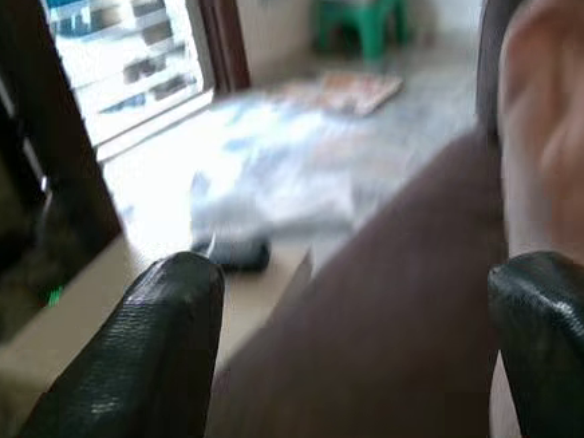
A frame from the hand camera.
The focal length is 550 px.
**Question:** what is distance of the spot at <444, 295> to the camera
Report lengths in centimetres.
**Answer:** 37.2 cm.

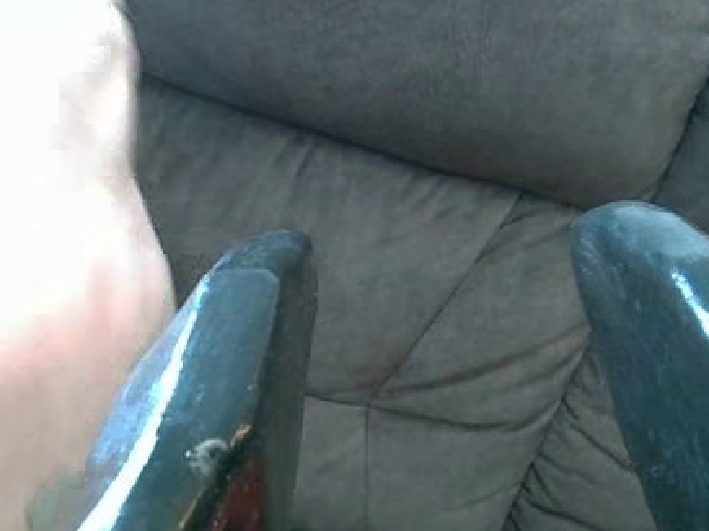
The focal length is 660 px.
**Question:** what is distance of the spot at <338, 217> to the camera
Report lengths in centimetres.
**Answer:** 47.7 cm.

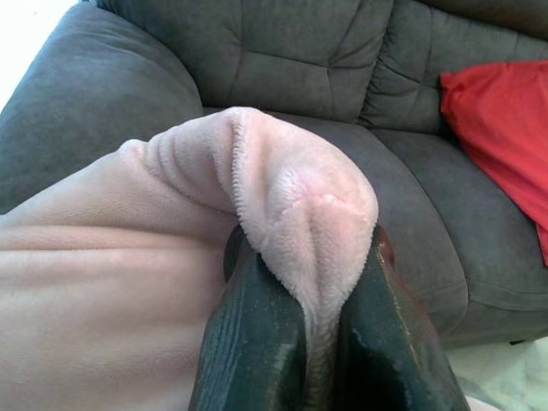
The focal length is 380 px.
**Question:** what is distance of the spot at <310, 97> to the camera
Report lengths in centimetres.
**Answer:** 88.6 cm.

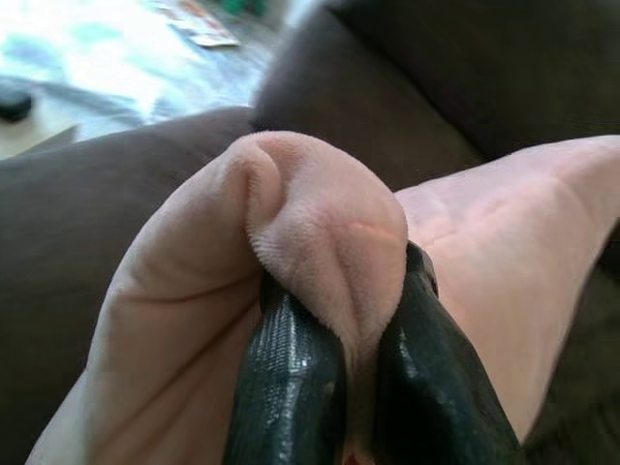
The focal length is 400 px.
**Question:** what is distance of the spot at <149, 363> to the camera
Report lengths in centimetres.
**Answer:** 9.4 cm.

